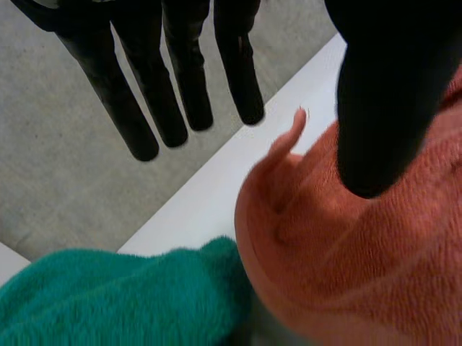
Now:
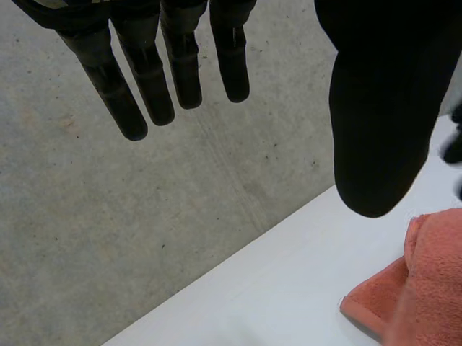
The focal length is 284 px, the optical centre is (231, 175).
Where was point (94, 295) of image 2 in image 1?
[119, 184]
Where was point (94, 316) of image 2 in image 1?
[126, 202]
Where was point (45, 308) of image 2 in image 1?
[77, 203]
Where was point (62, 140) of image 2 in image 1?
[20, 18]
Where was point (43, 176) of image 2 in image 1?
[18, 68]
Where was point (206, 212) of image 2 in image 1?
[211, 78]
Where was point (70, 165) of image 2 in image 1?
[43, 49]
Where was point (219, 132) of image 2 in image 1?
out of view
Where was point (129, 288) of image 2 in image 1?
[152, 171]
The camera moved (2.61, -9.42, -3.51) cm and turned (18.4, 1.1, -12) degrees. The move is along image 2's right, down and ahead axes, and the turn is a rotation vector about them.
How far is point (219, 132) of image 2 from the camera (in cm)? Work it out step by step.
Match in image 1: out of view, so can't triangulate
Estimated depth ≈ 65.0 cm
